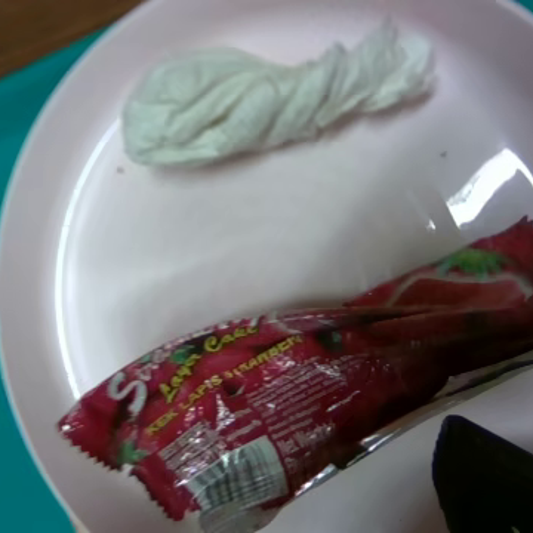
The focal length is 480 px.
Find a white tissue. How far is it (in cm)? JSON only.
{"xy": [219, 104], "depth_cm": 14.0}
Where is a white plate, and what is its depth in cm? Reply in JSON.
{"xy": [144, 252], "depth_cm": 16.2}
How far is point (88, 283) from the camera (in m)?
0.169
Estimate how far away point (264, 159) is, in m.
0.146
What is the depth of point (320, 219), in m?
0.141
